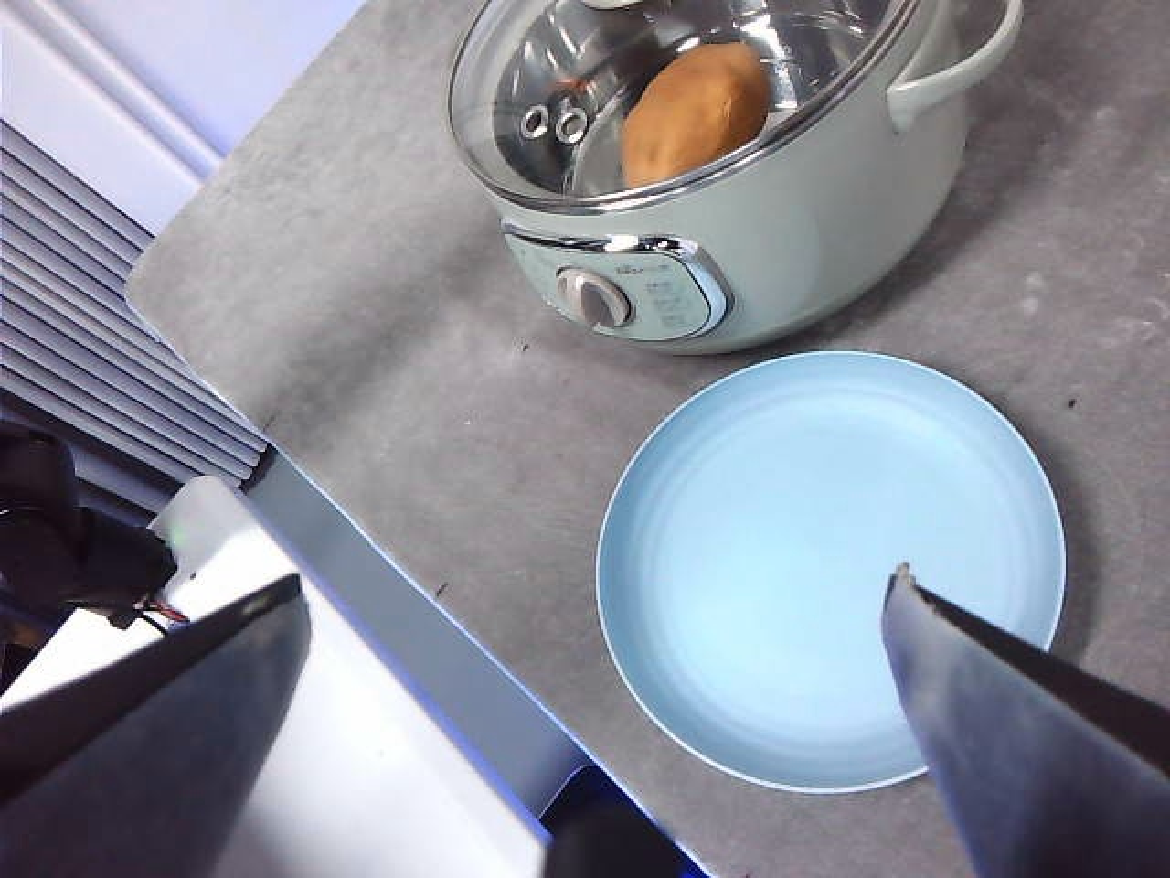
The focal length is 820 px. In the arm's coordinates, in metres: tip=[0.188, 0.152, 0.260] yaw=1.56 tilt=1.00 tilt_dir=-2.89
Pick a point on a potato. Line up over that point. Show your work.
Potato: pixel (695, 110)
Spot straight below the gripper: (829, 826)
Error right in the image ≈ -0.004 m
Error up in the image ≈ 0.300 m
Image right, in the arm's axes = (cos(yaw), sin(yaw)) = (cos(1.56), sin(1.56)) = (0.011, 1.000)
Image up, in the arm's axes = (-sin(yaw), cos(yaw)) = (-1.000, 0.011)
Move = error right × image right + error up × image up = -0.004 × (0.011, 1.000) + 0.300 × (-1.000, 0.011) = (-0.300, -0.001) m
Target = tip + move = (0.188, 0.152) + (-0.300, -0.001) = (-0.112, 0.151) m
Length of the move = √((-0.300)² + (-0.001)²) = 0.300 m
Lined up before the move (within 0.02 m)? 0.300 ≥ 0.02, so no
